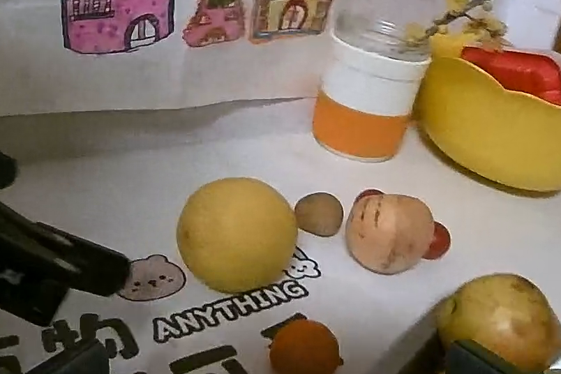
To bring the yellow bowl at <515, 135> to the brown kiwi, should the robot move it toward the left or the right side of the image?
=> Left
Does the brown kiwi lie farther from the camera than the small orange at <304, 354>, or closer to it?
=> Farther
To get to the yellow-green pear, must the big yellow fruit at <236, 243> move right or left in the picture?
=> Right
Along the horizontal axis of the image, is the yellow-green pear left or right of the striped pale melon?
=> Right
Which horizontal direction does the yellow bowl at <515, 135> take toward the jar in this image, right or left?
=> Left
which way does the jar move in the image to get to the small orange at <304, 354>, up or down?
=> Down
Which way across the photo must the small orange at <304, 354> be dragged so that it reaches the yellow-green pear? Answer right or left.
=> Right
